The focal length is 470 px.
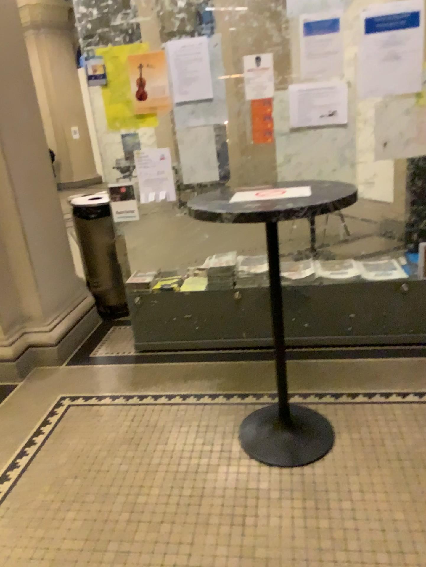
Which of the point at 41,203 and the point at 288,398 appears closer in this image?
the point at 288,398

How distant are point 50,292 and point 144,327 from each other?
0.73m

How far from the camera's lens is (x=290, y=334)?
2.94m

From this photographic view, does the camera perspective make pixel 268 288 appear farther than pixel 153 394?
No

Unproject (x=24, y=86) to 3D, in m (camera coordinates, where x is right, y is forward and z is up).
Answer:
(-1.18, 2.92, 1.24)

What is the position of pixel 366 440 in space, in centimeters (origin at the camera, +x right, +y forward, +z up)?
(67, 207, -69)

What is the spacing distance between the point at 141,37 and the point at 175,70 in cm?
24

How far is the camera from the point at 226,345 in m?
3.01

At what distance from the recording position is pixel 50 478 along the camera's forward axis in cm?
204

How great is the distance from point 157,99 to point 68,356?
1727 millimetres

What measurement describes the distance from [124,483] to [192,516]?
359mm

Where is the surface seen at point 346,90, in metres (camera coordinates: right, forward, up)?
(0.68, 2.39, 0.99)

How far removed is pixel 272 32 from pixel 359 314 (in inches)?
64.6

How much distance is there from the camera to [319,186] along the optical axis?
6.07 ft

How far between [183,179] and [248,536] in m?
1.84

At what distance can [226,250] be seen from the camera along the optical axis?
2836mm

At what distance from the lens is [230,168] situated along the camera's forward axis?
265 centimetres

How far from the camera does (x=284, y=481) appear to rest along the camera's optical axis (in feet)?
6.22

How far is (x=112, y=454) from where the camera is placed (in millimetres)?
2154

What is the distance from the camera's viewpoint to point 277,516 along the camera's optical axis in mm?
1741

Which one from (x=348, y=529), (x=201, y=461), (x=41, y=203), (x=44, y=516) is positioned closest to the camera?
(x=348, y=529)

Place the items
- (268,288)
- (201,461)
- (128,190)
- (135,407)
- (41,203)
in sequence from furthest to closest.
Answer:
(41,203)
(128,190)
(135,407)
(268,288)
(201,461)

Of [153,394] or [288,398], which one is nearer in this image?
[288,398]
